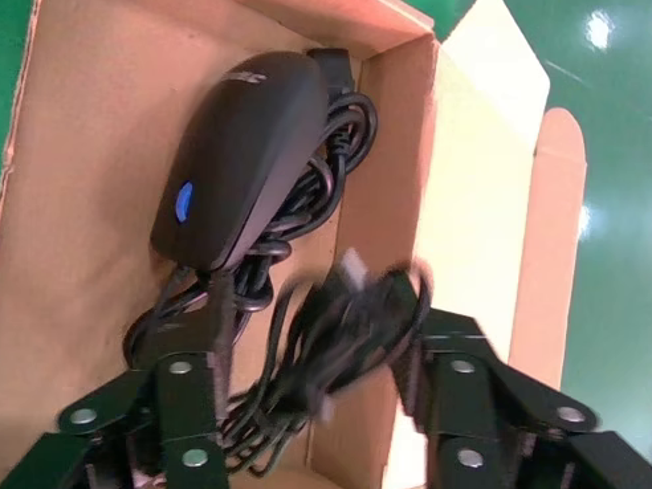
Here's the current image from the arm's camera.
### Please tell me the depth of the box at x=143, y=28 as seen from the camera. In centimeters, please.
Somewhere near 25.4 cm.

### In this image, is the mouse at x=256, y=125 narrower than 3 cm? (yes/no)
No.

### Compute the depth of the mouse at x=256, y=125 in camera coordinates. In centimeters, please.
I'd estimate 23.3 cm.

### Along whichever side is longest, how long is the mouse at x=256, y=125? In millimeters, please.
I'd say 103 mm.

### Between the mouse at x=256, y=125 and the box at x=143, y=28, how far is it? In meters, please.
Roughly 0.073 m.

